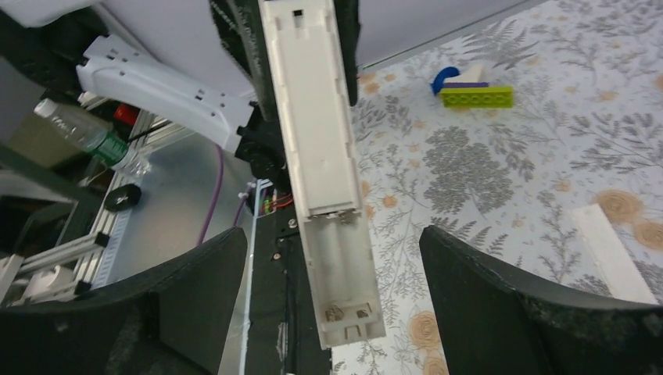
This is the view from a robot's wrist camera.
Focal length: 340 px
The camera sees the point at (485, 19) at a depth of 23 in.
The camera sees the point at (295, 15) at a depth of 5 in.
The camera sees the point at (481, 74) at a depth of 19 in.
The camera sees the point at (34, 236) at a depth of 87 in.
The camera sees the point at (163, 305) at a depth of 3 in.
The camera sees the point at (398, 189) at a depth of 19 in.
